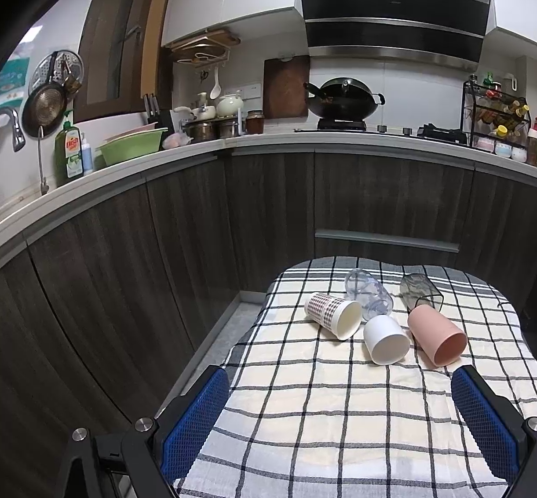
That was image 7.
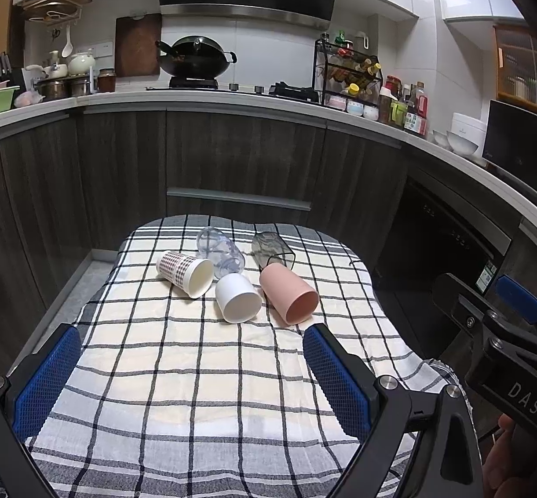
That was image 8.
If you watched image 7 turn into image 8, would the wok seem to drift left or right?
left
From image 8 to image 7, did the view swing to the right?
no
